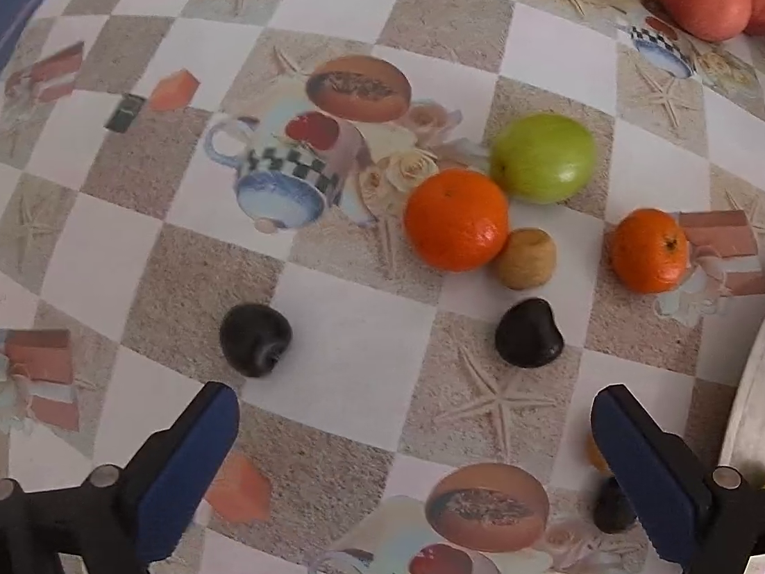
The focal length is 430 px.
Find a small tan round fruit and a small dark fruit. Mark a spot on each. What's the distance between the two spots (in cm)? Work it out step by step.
Small tan round fruit: pixel (527, 258), depth: about 15.8 cm
Small dark fruit: pixel (611, 508), depth: about 14.0 cm
Difference across the image: about 11.0 cm
Depth difference = 15.8 - 14.0 = 1.8 cm
Distance = sqrt(difference across the image^2 + depth difference^2) = sqrt(11.0^2 + 1.8^2) = 11.1 cm
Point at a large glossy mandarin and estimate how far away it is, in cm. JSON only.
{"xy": [457, 220], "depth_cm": 15.1}
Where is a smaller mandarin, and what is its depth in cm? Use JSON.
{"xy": [649, 251], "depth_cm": 15.5}
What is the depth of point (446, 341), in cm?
17.0
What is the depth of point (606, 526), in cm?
14.1
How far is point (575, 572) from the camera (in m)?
0.143
